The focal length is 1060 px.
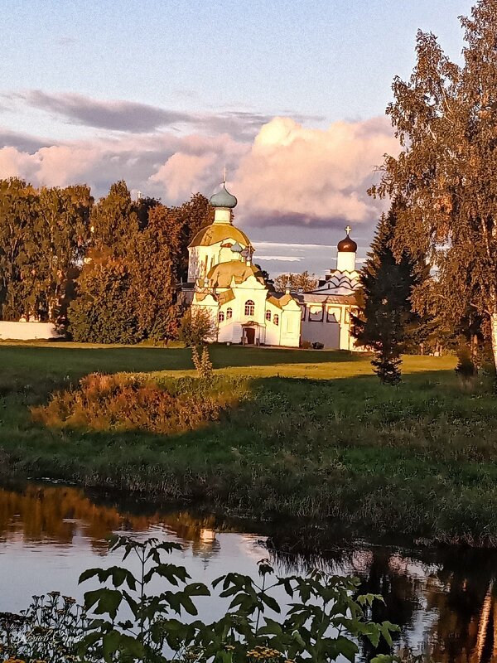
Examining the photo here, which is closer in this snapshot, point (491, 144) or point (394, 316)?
point (491, 144)

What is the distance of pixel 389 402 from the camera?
3434 cm

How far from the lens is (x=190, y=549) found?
1948 cm

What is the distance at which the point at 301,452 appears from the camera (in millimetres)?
28266

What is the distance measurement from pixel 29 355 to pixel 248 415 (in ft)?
88.0

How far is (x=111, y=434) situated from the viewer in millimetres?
31859

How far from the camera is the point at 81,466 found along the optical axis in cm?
2817

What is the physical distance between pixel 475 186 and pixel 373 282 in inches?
1192

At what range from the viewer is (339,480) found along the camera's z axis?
24.7 meters

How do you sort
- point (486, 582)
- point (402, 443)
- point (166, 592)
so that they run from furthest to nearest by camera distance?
point (402, 443)
point (486, 582)
point (166, 592)

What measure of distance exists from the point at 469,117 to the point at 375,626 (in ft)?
89.0

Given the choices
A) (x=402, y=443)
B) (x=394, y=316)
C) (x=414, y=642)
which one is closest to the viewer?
(x=414, y=642)

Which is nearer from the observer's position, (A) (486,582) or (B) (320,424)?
(A) (486,582)

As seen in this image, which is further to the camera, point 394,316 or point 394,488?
point 394,316

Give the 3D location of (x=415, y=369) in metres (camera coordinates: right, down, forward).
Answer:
(9.40, 2.12, 59.47)

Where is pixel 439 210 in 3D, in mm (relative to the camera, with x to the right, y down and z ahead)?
(5696, -3595, 31500)

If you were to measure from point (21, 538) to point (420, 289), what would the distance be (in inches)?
648

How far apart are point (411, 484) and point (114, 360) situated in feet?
109

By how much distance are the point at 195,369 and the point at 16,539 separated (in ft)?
97.8

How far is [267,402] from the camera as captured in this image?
34.5m

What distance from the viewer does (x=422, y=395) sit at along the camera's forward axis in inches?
1378

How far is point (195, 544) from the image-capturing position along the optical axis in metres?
20.1

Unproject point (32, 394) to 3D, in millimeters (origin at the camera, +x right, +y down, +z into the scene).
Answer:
(-7644, 2216, 37406)
